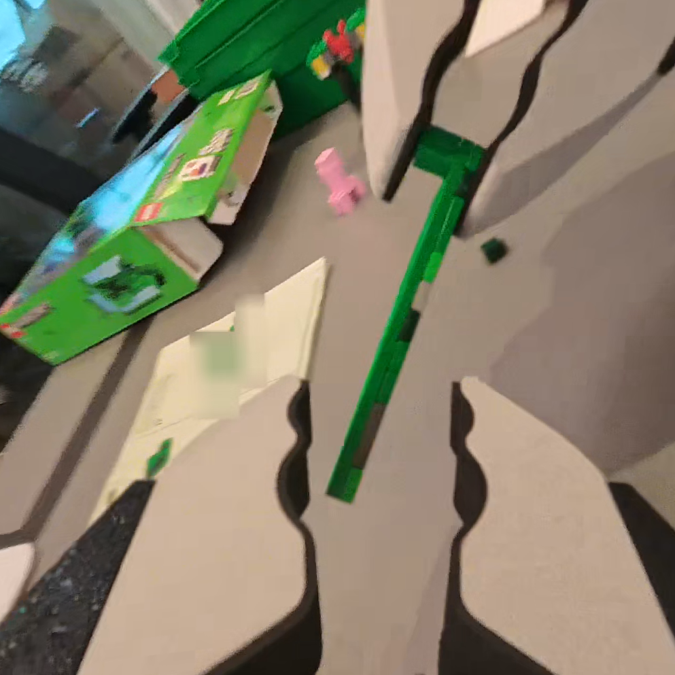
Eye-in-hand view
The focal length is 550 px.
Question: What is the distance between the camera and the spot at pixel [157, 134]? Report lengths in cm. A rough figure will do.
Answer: That's 105 cm.

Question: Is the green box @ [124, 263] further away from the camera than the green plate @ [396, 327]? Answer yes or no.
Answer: Yes

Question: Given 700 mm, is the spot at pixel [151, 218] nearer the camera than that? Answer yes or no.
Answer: Yes

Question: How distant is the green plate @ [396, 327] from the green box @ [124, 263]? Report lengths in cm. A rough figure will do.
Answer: Close to 44 cm.

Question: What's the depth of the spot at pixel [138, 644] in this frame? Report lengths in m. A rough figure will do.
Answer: It's 0.06 m away.

